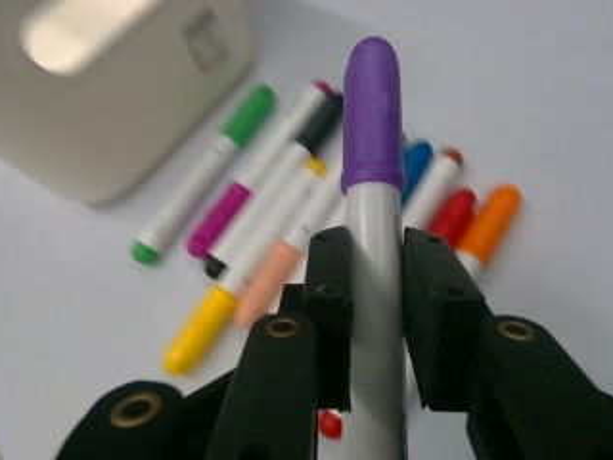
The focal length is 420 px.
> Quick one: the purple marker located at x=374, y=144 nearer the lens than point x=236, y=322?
yes
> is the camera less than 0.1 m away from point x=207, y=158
no
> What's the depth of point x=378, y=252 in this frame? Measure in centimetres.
9.4
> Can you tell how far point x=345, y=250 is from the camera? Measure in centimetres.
9.2
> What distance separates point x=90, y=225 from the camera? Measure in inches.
10.6
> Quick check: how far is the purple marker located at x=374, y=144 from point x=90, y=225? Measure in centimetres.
22.3
